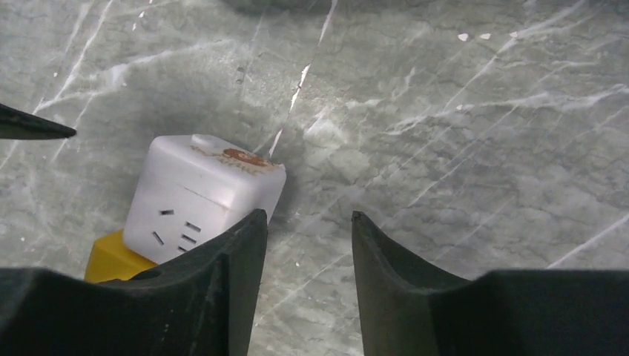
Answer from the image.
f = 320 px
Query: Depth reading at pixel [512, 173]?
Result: about 17.0 cm
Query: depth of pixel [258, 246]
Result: about 12.8 cm
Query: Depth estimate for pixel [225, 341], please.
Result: about 8.6 cm
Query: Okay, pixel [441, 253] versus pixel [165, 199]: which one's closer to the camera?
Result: pixel [165, 199]
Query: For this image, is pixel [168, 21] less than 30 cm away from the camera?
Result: yes
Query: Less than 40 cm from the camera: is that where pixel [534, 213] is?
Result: yes
